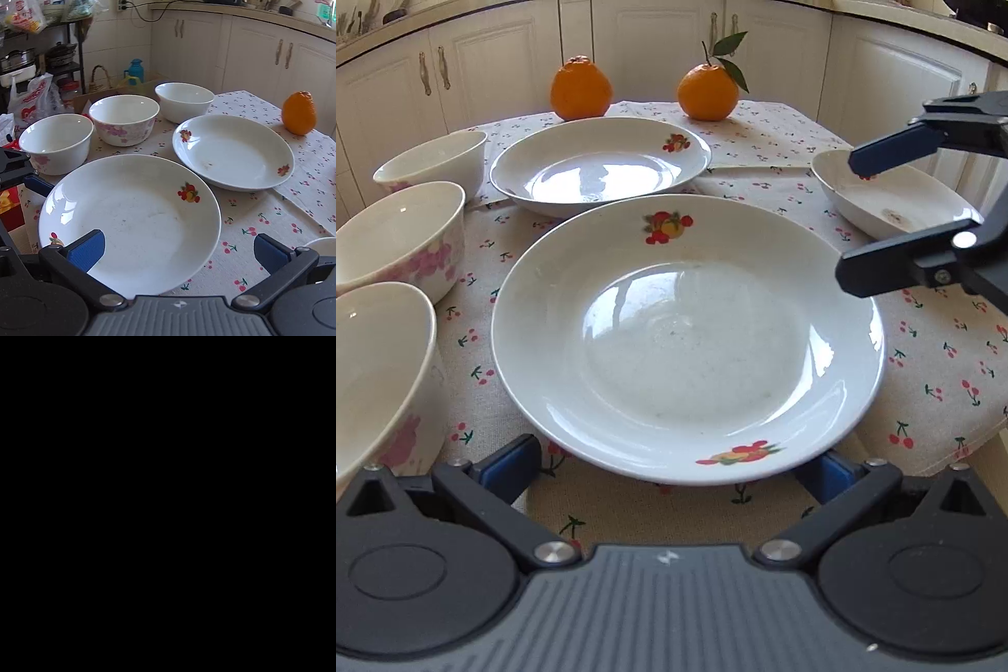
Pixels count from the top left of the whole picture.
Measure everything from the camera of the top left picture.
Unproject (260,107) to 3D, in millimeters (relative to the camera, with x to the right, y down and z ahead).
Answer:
(228, -153, 533)

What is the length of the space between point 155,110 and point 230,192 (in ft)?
0.579

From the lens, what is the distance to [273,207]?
0.277 metres

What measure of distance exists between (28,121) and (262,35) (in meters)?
1.344

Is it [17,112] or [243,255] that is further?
[17,112]

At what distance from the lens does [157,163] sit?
0.288 metres

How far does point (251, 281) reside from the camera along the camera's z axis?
0.198 metres

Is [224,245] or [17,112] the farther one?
[17,112]

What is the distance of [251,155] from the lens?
0.364 meters

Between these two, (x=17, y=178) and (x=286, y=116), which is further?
(x=286, y=116)

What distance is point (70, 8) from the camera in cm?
100.3

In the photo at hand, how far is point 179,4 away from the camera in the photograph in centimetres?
136.6

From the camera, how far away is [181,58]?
160.9 cm

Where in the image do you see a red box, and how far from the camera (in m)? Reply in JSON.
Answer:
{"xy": [9, 206], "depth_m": 0.417}

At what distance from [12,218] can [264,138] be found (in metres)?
0.534

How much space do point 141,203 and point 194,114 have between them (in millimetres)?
203

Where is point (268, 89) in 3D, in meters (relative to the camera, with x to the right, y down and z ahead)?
(0.540, -0.436, 1.131)

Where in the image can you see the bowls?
(124, 119)

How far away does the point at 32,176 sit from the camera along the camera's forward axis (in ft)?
0.754
